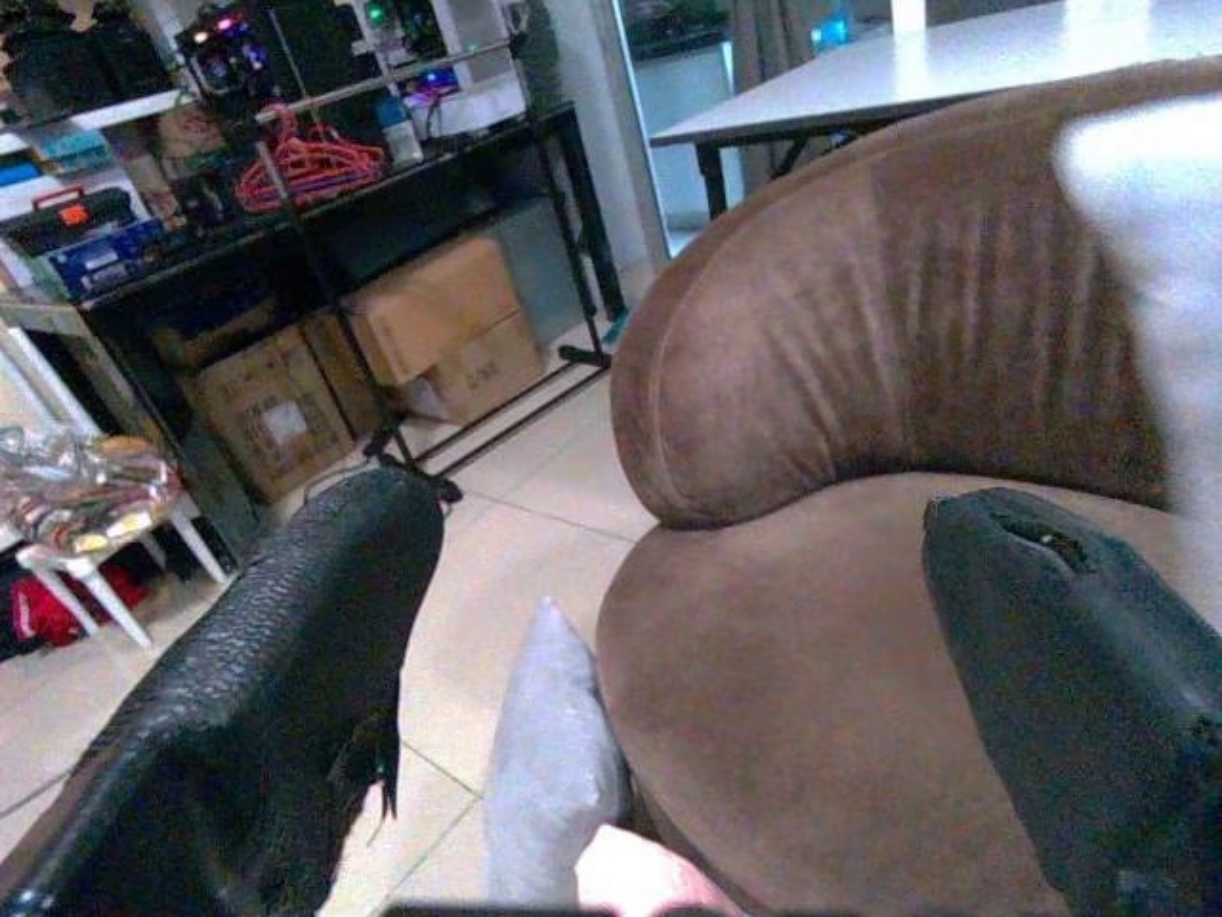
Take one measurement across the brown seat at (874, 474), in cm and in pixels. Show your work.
Physical span ~ 51.9 cm
Endpoints: (622, 451), (1162, 501)
Span in pixels = sqrt((1162 - 622)**2 + (501 - 451)**2) = 542 px
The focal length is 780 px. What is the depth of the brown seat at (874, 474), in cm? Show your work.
Distance from the camera = focal length * physical span / span in pixels = 780 * 51.9 / 542 = 74.7 cm
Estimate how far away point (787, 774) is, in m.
0.576
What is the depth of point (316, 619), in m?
0.068
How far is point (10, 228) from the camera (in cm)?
169.3
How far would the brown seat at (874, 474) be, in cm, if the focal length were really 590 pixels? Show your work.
Distance from the camera = focal length * physical span / span in pixels = 590 * 51.9 / 542 = 56.5 cm
